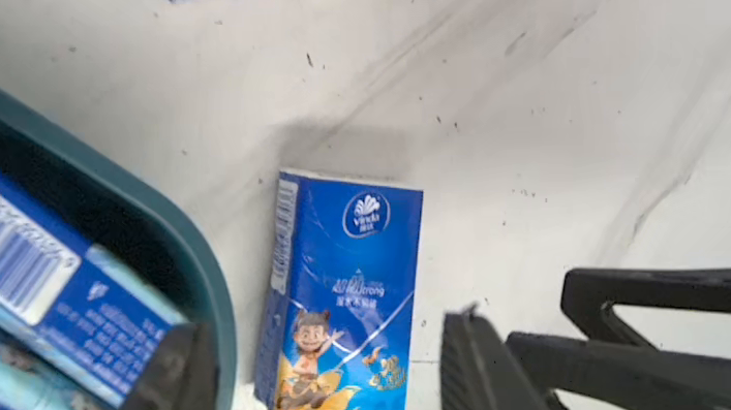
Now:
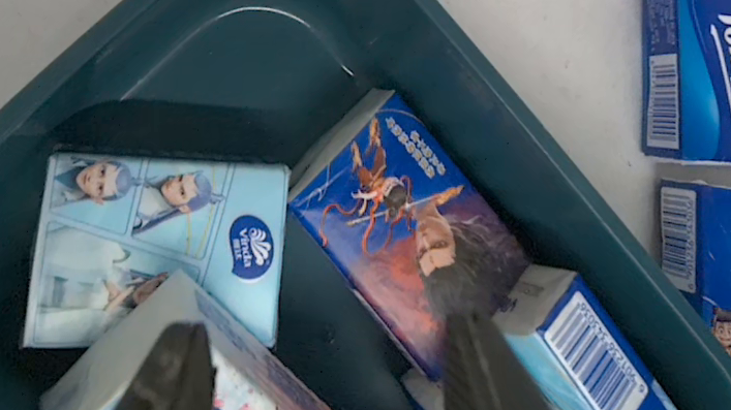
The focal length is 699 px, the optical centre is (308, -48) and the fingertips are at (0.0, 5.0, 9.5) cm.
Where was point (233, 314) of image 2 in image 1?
out of view
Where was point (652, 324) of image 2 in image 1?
[86, 188]
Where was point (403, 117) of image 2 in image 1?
out of view
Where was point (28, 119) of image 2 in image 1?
out of view
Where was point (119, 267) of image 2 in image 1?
out of view
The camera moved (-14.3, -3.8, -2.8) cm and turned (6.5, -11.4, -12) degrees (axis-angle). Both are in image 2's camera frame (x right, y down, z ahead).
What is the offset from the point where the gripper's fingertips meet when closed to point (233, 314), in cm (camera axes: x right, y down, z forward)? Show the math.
Same point in image 1: out of view, so can't triangulate
Depth ≈ 20.7 cm
Right of the camera ≈ -2.2 cm
Down from the camera ≈ 10.1 cm
From the fingertips = (right, down, depth) − fingertips = (-2.2, 10.1, 20.7) − (0.0, 5.0, 9.5) = (-2.2, 5.1, 11.2) cm
Would closing now pinch that exact spot? no
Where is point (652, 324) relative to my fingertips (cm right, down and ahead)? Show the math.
Same point in image 1: (86, 188)
Lens distortion: small
Corrected for the turn = (86, 188) rotated by (-6.5, 11.4, 12) degrees = (174, 228)
Shift in x = 174 − 652 = -478 px
Pixels from centre = 174 − 308 = -134 px
Depth = (focal length × move right − pixels from centre × move ahead) ÷ shift = (699 × (-14.3) − (-134) × (-2.8)) ÷ (-478) = (-9995.7 − 375.2) ÷ (-478) = -10370.9 ÷ (-478) = 21.7 cm
Right of the camera ≈ 10.7 cm
Down from the camera ≈ 10.8 cm
From the fingertips = (right, down, depth) − fingertips = (10.7, 10.8, 21.7) − (0.0, 5.0, 9.5) = (10.7, 5.8, 12.2) cm
Would closing now pinch that exact spot? no
